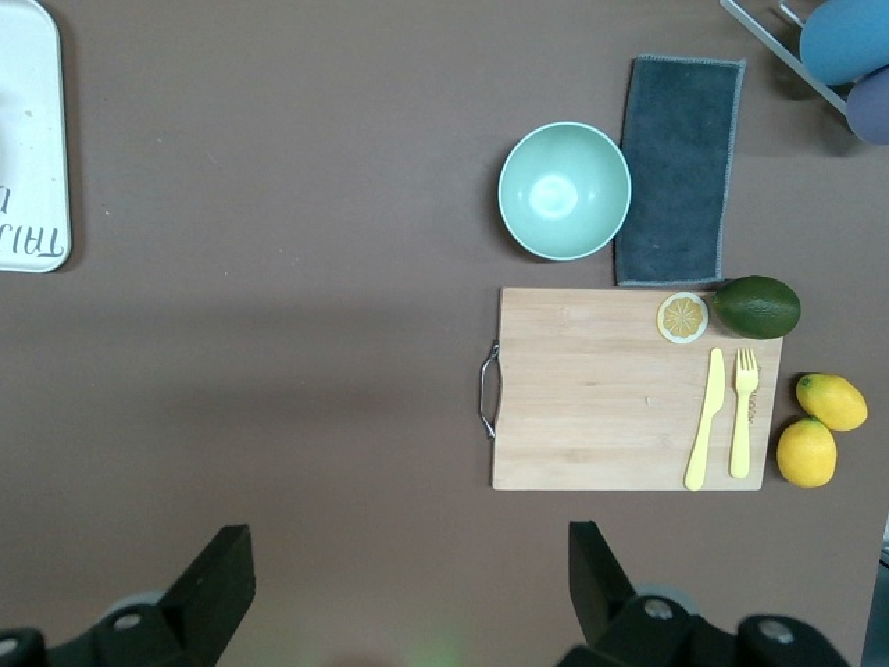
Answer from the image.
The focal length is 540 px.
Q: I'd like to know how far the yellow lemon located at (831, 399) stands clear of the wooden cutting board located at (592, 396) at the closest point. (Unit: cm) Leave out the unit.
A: 2.0
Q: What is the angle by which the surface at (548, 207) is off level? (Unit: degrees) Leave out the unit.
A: 1
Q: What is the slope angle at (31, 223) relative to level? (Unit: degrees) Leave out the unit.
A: 0
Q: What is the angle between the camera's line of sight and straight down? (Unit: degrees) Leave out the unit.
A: 10
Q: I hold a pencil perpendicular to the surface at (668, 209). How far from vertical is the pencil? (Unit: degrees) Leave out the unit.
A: 1
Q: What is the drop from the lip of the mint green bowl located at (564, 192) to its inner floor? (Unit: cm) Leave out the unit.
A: 3.9
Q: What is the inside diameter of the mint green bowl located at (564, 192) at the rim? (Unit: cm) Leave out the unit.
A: 12.2
